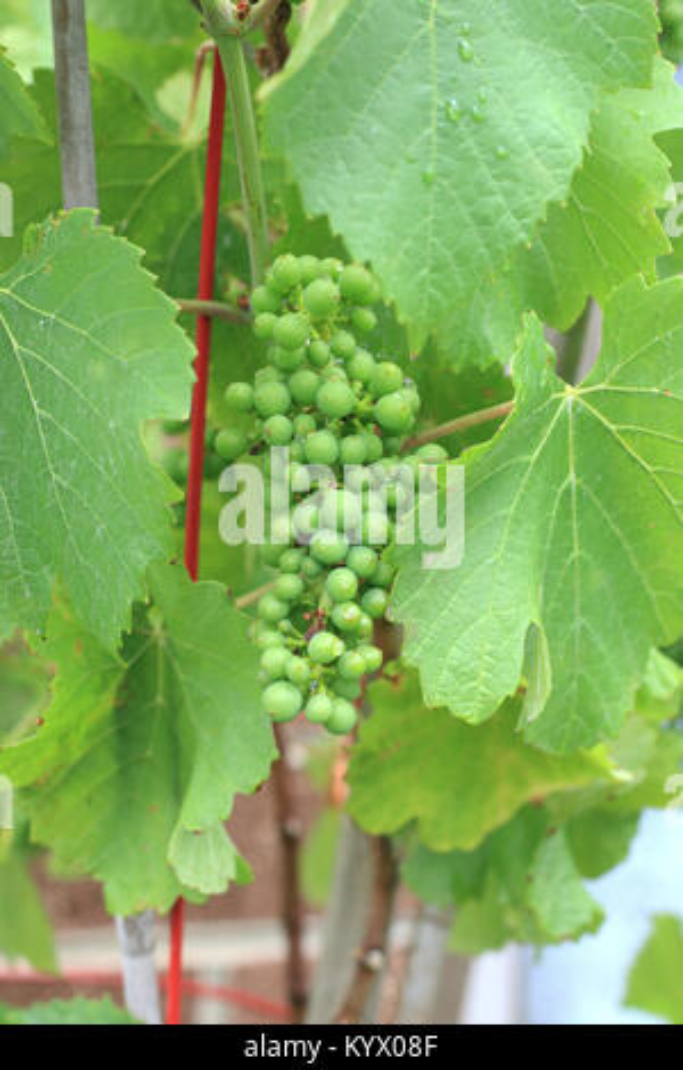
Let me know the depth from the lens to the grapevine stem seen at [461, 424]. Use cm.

56.3 centimeters

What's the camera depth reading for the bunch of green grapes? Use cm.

51.3 centimeters

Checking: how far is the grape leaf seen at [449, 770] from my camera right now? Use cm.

67.1 centimeters

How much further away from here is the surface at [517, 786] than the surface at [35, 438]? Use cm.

14.4 centimeters

